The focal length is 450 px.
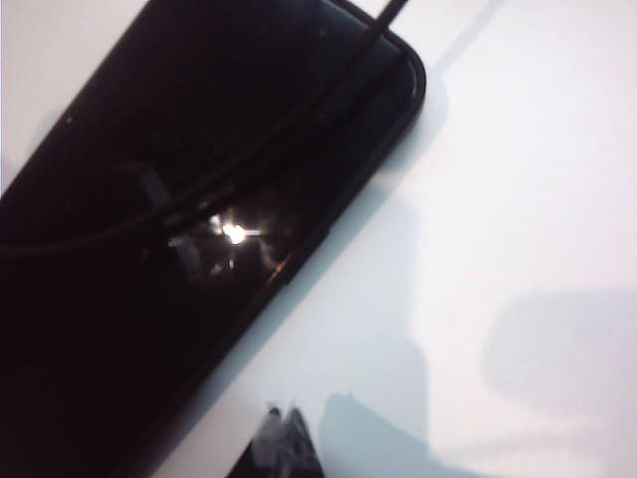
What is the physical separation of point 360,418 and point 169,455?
56mm

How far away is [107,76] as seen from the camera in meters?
0.14

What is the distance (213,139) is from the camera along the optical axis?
4.98 inches

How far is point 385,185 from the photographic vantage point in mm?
126

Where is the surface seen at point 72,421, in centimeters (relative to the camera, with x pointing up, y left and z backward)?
(-5.1, 7.0, -12.5)

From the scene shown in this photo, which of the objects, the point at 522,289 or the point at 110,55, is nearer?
the point at 522,289

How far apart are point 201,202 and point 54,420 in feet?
0.24

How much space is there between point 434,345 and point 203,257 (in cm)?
6.6

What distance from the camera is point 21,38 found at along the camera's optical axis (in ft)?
0.51

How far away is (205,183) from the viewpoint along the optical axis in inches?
4.96

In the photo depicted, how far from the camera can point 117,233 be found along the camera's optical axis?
5.07 inches

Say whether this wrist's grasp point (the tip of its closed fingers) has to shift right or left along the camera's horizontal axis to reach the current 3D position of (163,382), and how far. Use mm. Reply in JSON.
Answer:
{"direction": "left", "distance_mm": 34}

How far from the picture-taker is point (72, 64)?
0.491ft

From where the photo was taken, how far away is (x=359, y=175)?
121mm

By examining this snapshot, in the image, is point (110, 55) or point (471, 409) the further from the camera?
point (110, 55)

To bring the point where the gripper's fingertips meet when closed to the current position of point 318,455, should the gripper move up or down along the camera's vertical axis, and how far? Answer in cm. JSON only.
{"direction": "down", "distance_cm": 2.1}

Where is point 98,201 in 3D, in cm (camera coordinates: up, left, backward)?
(1.0, 6.5, -13.2)

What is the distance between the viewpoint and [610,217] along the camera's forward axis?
11.4cm

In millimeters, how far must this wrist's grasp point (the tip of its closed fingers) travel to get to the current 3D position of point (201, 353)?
34

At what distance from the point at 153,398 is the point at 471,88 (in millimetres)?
119

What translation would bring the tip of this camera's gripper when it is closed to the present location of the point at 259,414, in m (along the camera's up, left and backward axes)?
(-0.012, 0.009, -0.030)

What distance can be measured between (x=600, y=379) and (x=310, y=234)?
0.264ft

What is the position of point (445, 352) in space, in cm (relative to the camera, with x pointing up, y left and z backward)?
(-3.0, -3.2, -11.9)

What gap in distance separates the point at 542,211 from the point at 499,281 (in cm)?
2.1
